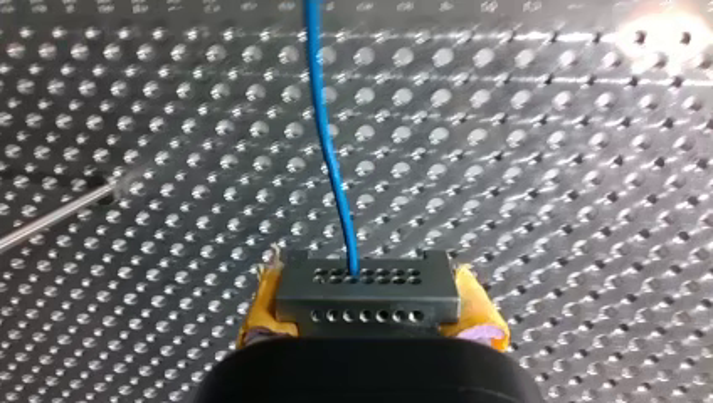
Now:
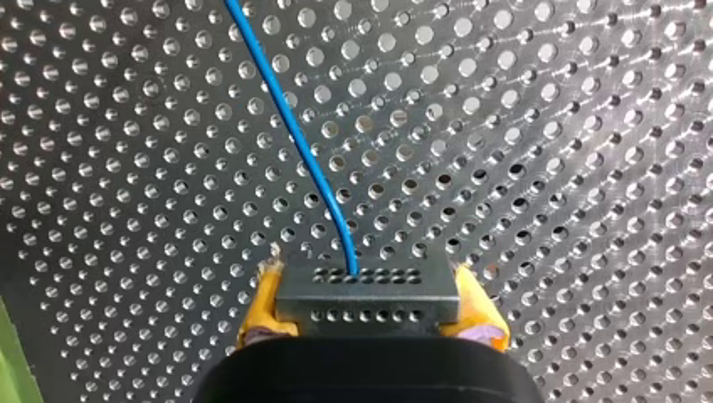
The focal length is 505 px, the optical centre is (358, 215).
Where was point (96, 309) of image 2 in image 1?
out of view
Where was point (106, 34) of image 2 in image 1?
out of view
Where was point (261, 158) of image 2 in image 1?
[90, 376]
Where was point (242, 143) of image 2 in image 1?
[76, 363]
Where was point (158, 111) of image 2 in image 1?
[12, 327]
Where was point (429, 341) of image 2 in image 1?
on the gripper
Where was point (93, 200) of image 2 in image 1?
out of view
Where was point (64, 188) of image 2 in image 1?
out of view
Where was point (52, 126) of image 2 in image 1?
out of view
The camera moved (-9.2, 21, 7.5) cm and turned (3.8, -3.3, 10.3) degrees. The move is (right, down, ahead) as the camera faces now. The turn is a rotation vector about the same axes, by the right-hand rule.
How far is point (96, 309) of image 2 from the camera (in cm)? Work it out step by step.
Match in image 1: out of view, so can't triangulate
Depth ~ 35.7 cm
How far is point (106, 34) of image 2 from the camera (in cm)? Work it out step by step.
Match in image 1: out of view, so can't triangulate
Depth ~ 29.0 cm
